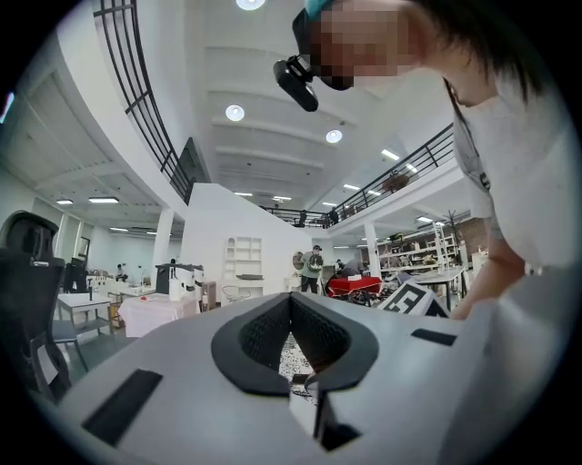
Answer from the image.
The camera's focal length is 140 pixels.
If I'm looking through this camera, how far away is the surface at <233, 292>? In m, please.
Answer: 2.53 metres
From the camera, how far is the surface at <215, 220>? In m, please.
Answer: 3.54 metres
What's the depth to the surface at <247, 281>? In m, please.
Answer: 2.97 metres
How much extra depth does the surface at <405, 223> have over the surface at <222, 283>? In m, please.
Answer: 1.41 metres
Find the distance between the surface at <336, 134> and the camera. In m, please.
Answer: 3.49 metres
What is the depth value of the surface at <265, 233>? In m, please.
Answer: 3.90 metres
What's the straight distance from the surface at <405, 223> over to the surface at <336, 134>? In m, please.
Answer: 4.22 metres
